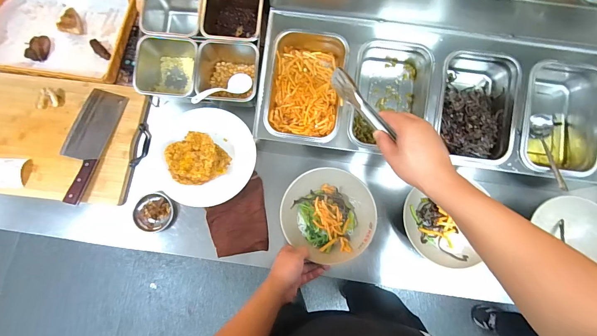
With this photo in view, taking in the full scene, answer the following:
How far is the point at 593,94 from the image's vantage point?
67.1 cm

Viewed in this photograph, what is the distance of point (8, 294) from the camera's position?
143.3 cm

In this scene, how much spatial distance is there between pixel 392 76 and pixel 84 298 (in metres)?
1.667

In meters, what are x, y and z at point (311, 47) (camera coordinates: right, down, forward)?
(0.032, -0.292, 0.727)

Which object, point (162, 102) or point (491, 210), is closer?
point (491, 210)

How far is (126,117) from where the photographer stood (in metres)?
0.751

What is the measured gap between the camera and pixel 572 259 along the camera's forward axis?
1.028 feet

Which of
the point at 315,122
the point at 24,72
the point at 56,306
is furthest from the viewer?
the point at 56,306

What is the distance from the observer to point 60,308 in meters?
1.434

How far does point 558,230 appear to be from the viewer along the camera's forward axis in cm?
72.1

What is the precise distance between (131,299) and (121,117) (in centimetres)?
109.8

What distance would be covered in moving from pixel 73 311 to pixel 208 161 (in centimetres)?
133.9

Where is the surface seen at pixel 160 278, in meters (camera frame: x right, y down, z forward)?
(-0.680, 0.542, 1.476)

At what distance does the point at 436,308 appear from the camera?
1518 mm

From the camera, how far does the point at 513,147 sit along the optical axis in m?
0.663

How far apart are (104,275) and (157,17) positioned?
1.304 m

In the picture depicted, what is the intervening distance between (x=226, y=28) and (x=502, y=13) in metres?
0.638

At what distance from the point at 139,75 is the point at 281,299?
57.4 centimetres

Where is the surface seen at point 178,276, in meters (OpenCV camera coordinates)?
(-0.589, 0.530, 1.472)

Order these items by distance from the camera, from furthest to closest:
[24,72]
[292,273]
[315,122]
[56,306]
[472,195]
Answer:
1. [56,306]
2. [24,72]
3. [315,122]
4. [292,273]
5. [472,195]

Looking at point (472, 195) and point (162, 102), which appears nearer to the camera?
point (472, 195)

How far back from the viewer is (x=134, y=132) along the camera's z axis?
0.755m

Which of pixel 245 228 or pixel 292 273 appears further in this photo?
pixel 245 228
